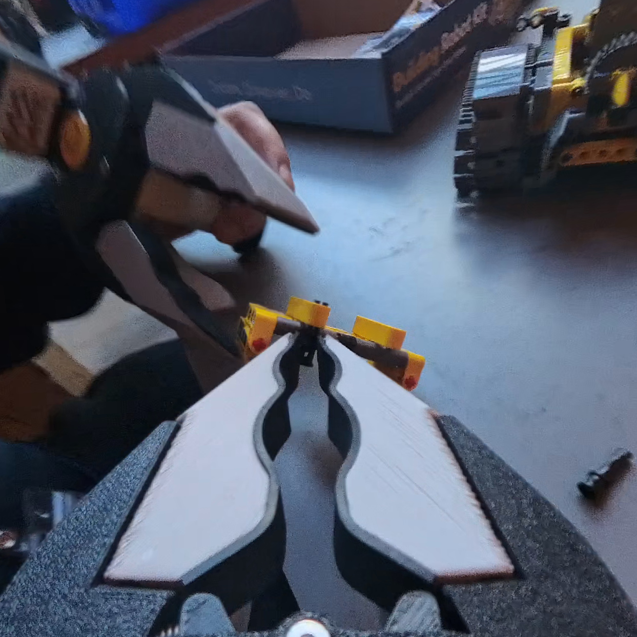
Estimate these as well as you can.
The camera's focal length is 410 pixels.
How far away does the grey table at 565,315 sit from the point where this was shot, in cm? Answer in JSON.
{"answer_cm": 20.8}

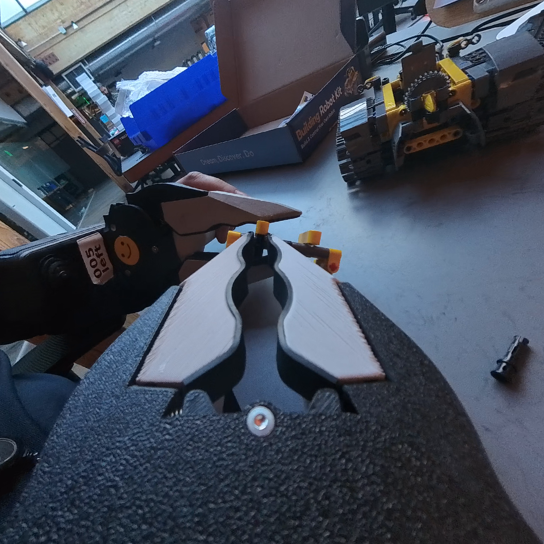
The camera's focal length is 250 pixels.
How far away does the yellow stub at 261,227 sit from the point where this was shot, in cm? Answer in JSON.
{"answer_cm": 14.7}

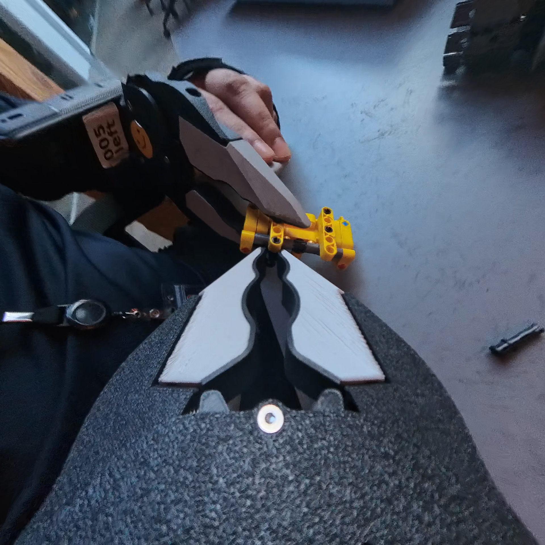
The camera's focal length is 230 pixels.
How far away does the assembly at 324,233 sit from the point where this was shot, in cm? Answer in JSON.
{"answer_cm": 14.4}

